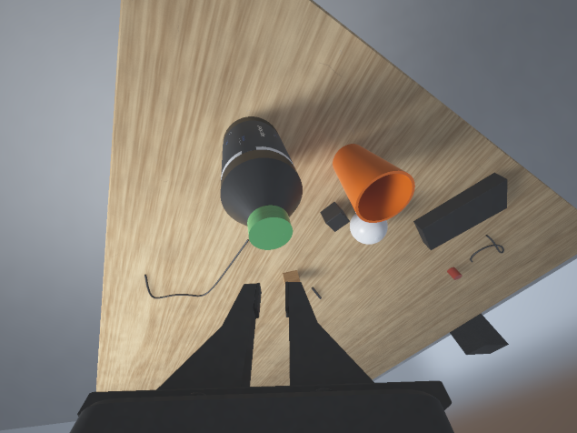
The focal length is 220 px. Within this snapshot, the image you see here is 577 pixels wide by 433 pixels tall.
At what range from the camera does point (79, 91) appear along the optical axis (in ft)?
2.802

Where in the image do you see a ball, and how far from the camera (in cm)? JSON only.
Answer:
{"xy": [367, 230], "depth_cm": 32.9}

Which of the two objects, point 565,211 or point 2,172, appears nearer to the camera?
point 565,211

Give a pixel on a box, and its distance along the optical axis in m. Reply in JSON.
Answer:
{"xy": [463, 211], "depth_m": 0.388}

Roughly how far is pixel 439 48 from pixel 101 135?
1.549 meters

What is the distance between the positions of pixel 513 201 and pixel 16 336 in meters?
2.872

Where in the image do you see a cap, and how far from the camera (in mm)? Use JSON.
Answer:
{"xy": [454, 273], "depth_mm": 550}

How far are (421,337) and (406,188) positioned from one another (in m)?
0.894

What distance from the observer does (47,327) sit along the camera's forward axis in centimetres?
166.5

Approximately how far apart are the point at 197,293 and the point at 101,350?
0.269 m

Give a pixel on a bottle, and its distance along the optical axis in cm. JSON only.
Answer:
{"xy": [259, 182], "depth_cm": 15.9}

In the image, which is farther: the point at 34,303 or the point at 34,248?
the point at 34,303

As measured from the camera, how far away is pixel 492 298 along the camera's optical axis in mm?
766

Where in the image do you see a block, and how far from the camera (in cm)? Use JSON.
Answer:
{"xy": [334, 216], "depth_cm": 32.7}

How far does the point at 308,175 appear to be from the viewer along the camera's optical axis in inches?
12.05

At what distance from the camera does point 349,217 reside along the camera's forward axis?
0.375m

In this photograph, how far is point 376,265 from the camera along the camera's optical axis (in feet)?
1.587

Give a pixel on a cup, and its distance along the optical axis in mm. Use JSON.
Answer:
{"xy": [379, 194], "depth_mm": 274}

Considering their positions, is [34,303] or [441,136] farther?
[34,303]

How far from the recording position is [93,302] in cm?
159.4

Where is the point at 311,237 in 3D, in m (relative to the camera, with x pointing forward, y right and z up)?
(0.387, 0.039, -0.037)

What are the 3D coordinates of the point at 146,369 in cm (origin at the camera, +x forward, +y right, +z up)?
(57.0, -35.9, -38.8)

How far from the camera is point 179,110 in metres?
0.227
